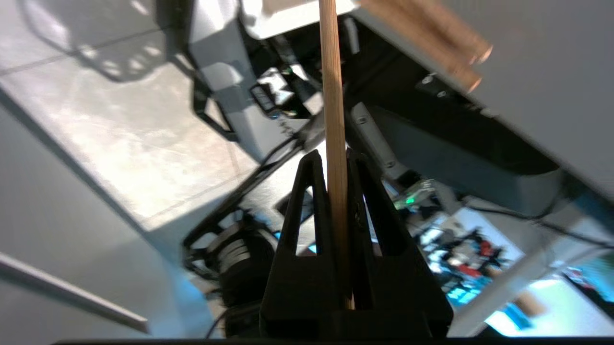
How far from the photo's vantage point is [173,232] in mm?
1215

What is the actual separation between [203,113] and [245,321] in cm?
43.1

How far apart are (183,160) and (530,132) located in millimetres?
980

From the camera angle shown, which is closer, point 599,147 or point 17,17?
point 599,147

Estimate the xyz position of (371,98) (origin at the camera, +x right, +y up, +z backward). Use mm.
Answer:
(80, 99, -386)

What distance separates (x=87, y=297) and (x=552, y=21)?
0.648 meters

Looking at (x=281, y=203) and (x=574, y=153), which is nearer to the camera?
(x=574, y=153)

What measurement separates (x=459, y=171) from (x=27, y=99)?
82.1cm

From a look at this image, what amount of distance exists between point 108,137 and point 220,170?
0.387m

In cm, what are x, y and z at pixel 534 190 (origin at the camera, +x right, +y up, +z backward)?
(17.3, -0.9, -23.5)

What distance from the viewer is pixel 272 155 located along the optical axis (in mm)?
436

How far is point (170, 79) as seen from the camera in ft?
2.558

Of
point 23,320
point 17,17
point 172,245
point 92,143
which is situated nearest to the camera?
point 23,320

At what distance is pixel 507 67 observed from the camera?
14.5 cm

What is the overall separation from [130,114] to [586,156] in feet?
2.892

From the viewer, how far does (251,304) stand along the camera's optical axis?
350mm

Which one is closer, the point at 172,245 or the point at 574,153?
the point at 574,153

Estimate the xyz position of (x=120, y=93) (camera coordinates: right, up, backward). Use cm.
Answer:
(-44.2, 20.3, -74.1)

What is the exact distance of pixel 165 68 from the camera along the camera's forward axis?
0.754 meters

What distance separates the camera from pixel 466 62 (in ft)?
0.486

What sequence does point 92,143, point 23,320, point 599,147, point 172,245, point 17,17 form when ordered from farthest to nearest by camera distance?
point 172,245
point 92,143
point 17,17
point 23,320
point 599,147

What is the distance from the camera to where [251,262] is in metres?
0.389

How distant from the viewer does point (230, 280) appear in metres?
0.382
